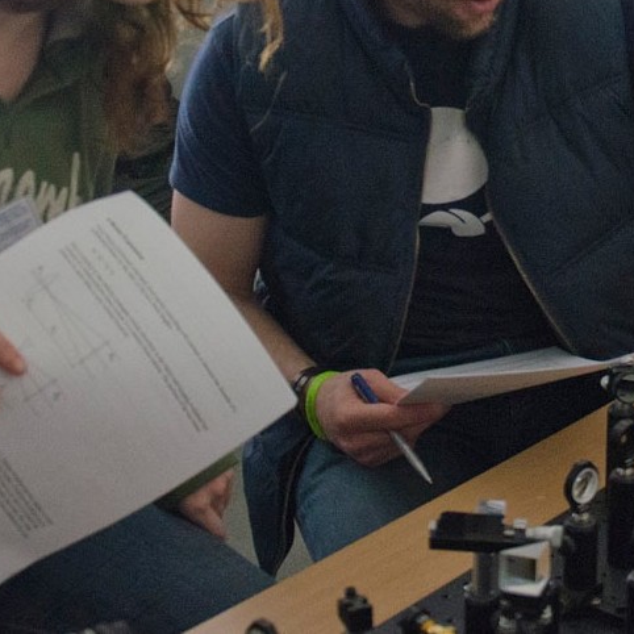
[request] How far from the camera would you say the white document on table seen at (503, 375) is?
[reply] Estimated at 219.9 cm.
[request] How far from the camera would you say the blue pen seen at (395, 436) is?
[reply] Estimated at 224.5 cm.
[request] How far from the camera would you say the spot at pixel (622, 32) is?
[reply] Estimated at 256.5 cm.
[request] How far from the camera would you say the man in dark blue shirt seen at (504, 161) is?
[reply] Estimated at 244.0 cm.
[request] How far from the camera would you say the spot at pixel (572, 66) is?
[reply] Estimated at 250.7 cm.
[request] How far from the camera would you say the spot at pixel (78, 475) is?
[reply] Estimated at 200.9 cm.
